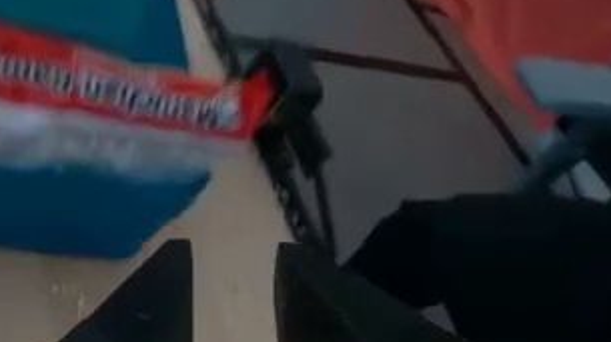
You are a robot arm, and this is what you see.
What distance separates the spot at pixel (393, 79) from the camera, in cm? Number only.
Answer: 241
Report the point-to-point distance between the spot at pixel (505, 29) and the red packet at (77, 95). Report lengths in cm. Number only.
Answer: 284
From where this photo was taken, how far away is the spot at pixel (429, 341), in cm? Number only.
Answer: 7
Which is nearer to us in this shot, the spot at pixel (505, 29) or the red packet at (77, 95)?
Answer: red packet at (77, 95)
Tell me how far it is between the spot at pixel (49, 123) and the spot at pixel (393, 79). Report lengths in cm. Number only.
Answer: 224
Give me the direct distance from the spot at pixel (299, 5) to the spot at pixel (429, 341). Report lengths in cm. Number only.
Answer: 244
